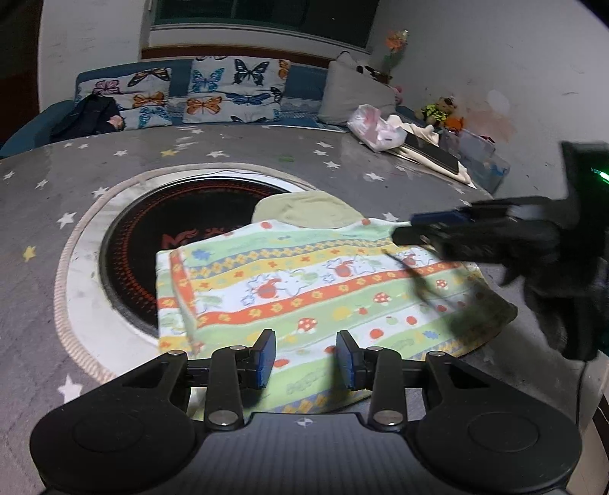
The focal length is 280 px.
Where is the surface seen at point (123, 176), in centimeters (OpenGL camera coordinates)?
(-24.3, 12.2, -30.7)

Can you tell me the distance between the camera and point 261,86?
149.0 centimetres

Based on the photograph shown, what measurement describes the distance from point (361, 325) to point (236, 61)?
1798 mm

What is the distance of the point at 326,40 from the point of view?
6.613ft

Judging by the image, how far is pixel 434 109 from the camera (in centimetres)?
169.9

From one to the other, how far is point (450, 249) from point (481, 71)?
6.795ft

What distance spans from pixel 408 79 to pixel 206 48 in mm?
1654

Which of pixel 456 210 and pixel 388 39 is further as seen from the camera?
pixel 388 39

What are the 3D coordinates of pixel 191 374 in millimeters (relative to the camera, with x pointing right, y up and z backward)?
(-41, -39, -91)

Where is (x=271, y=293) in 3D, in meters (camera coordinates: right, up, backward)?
(-0.025, -0.018, -0.206)

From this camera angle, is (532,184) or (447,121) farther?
(447,121)

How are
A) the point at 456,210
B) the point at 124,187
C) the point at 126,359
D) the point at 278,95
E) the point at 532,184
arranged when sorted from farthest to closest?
the point at 278,95, the point at 532,184, the point at 124,187, the point at 456,210, the point at 126,359

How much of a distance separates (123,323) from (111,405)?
5.98 inches

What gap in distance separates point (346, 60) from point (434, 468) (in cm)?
232.9

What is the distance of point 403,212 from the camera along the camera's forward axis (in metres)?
0.37

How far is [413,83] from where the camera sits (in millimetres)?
1889

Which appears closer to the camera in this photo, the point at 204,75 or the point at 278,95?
the point at 204,75

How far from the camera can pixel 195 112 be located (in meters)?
1.39

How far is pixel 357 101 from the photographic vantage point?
1.71 metres

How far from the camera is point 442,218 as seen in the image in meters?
0.25

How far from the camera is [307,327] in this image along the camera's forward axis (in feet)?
0.62

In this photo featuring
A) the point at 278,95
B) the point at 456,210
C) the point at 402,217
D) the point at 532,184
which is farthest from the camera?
the point at 278,95

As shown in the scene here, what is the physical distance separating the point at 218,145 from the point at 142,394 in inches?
16.98
